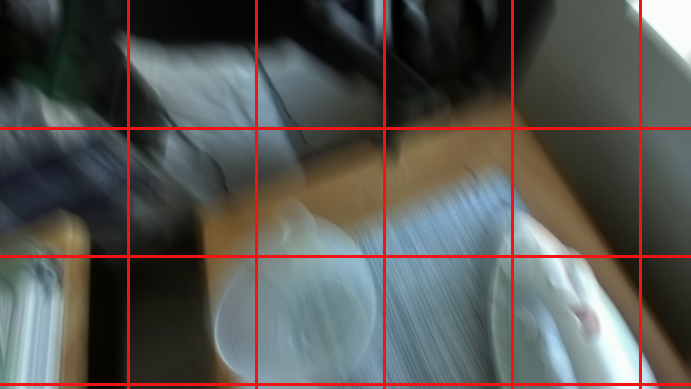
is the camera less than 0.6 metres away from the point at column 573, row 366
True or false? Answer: true
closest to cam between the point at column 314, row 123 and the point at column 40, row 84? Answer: point at column 40, row 84
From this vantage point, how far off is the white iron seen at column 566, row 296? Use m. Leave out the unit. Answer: 0.257
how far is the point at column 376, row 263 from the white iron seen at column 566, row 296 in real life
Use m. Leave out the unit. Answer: 0.207
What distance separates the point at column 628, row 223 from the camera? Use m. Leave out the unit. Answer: 0.448
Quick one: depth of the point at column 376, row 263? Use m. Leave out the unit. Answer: 0.434
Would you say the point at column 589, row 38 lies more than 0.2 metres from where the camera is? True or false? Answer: true
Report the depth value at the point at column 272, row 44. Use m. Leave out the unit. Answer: 0.091
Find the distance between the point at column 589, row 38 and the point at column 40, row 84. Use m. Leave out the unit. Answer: 0.486
